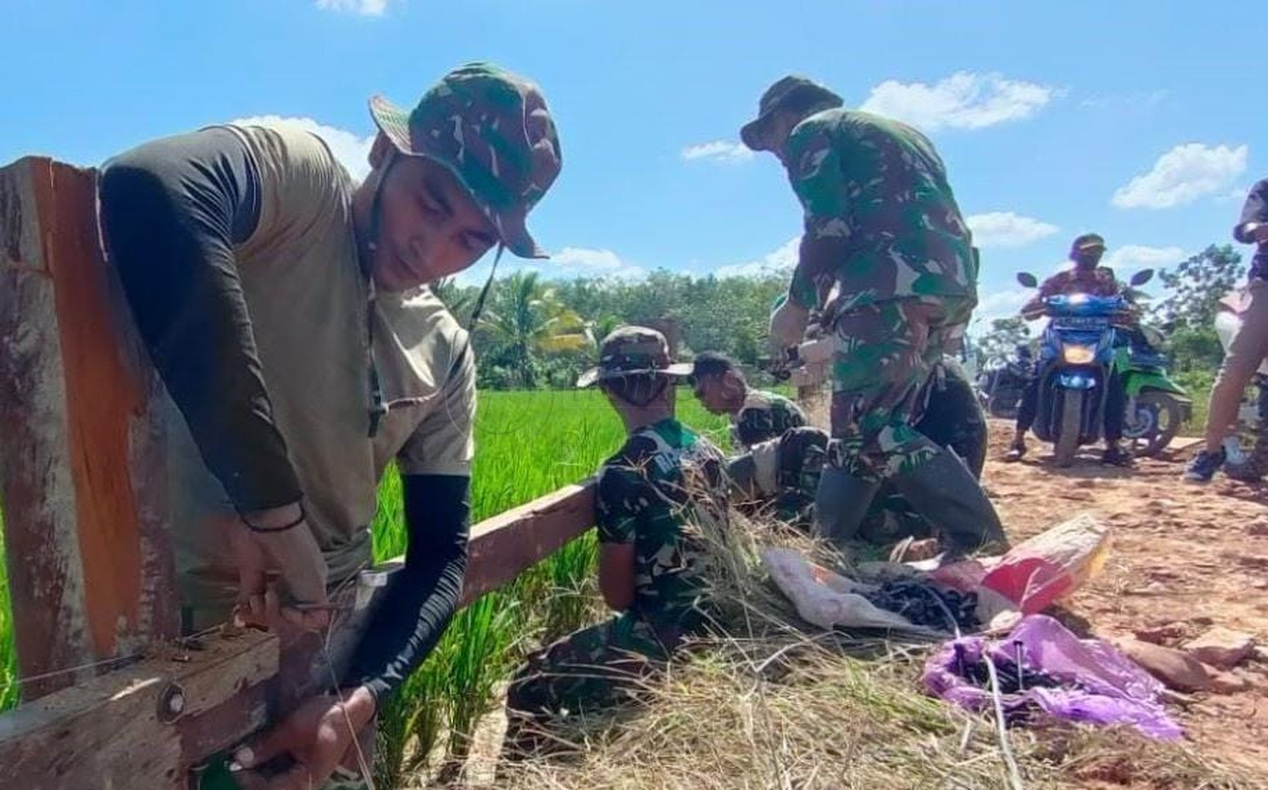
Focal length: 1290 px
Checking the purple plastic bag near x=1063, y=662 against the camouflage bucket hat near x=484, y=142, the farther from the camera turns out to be the purple plastic bag.
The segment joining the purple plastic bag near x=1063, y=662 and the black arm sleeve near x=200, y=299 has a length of 1.7 m.
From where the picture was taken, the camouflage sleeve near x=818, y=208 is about 3.6 m away.
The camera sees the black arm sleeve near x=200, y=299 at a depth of 1.5 m.
